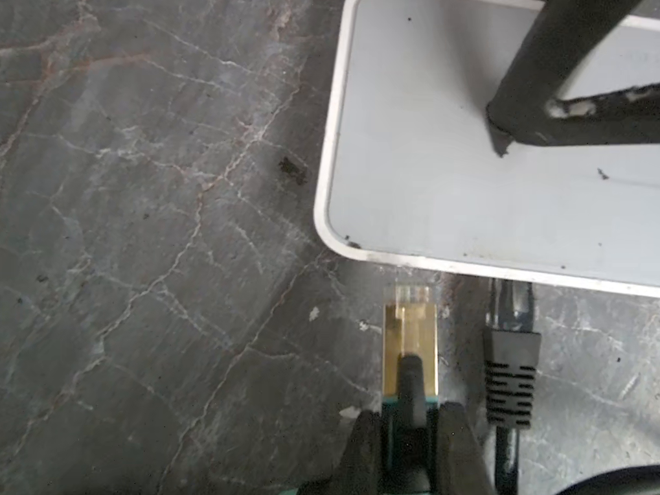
Prompt: Between pixel (622, 324) and pixel (34, 148), which is nearer the lens?
Response: pixel (622, 324)

Prompt: Distance from pixel (622, 324) to pixel (430, 234)?
Response: 6.7 centimetres

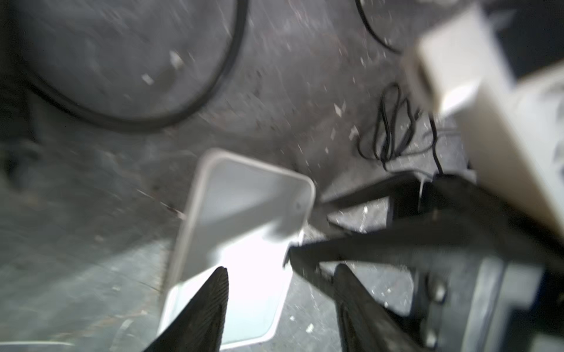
Prompt: Between pixel (344, 111) and pixel (474, 91), which is nearer the lens?
Response: pixel (474, 91)

Prompt: Distance from pixel (474, 91) to pixel (158, 278)?
Response: 17.3 centimetres

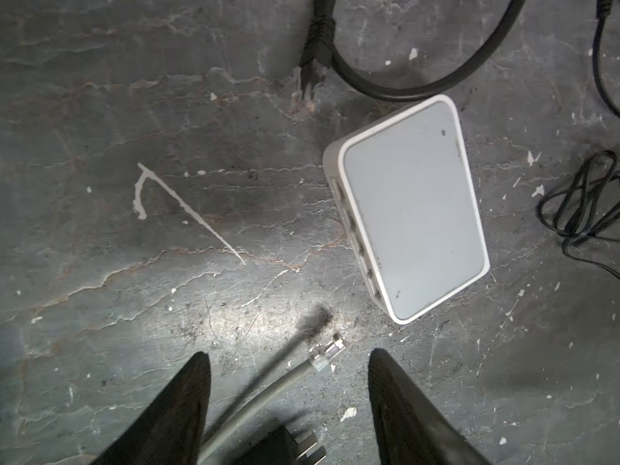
Prompt: Between pixel (531, 210) and pixel (50, 197), which is nearer the lens?
Response: pixel (50, 197)

Prompt: Distance from pixel (267, 38) to pixel (288, 341)?
Response: 15.6 centimetres

